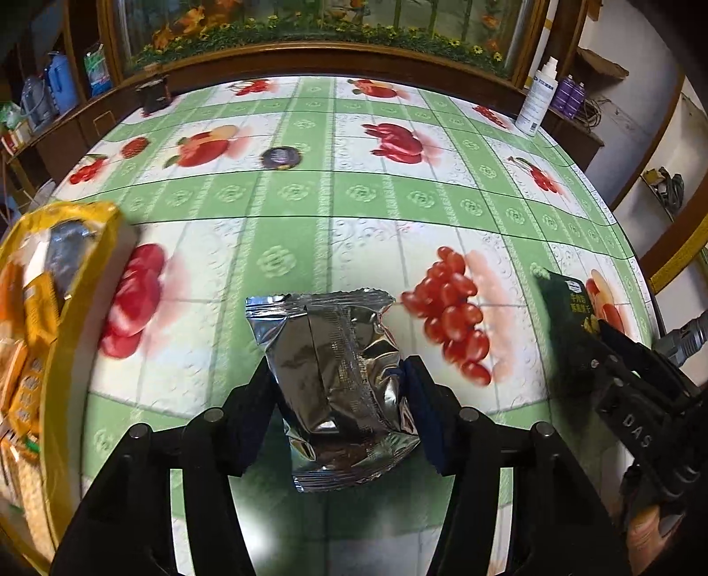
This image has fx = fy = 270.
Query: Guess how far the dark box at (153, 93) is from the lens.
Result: About 11.1 in.
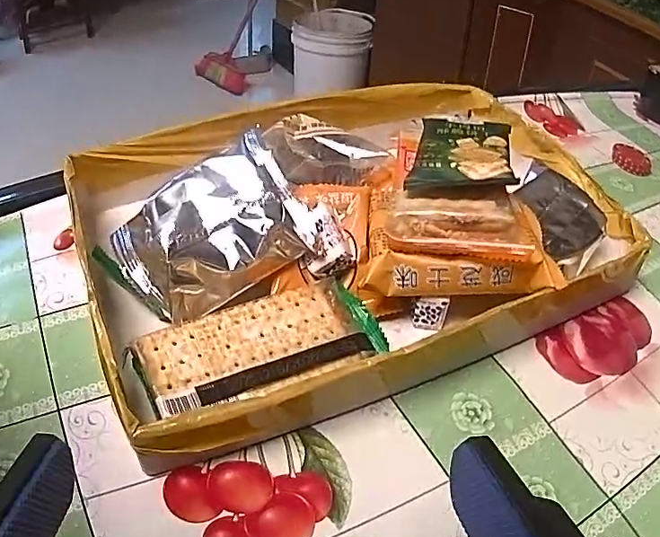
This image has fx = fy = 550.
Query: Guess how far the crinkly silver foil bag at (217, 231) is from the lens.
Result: About 9.4 in.
